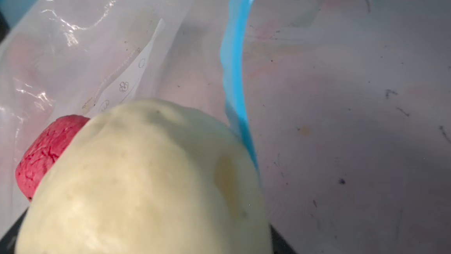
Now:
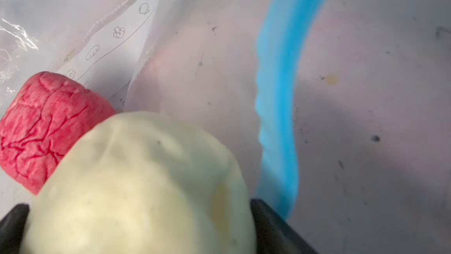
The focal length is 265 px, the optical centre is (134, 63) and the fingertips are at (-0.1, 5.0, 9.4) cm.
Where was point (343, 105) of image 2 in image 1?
[314, 152]
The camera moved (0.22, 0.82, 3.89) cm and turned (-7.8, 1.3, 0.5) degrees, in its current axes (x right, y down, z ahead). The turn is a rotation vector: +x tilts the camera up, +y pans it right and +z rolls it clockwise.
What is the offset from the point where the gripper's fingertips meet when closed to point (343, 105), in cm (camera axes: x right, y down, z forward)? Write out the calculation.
Same point in image 1: (314, 152)
Lens distortion: small
Corrected for the turn = (314, 152) rotated by (7.8, -1.3, -0.5) degrees = (300, 111)
Parallax in x = 300 - 343 = -43 px
Pixels from centre = 300 - 134 = 166 px
Depth = (focal length * move right - pixels from centre * move ahead) / parallax = (265 * 0.22 - 166 * 3.89) / (-43) = (58.3 - 645.74) / (-43) = -587.44 / (-43) = 13.7 cm
Right of the camera ~ 10.8 cm
Down from the camera ~ 2.0 cm
Offset = (right, down, depth) - fingertips = (10.8, 2.0, 13.7) - (-0.1, 5.0, 9.4) = (10.9, -3.0, 4.3) cm
Between the fingers? no
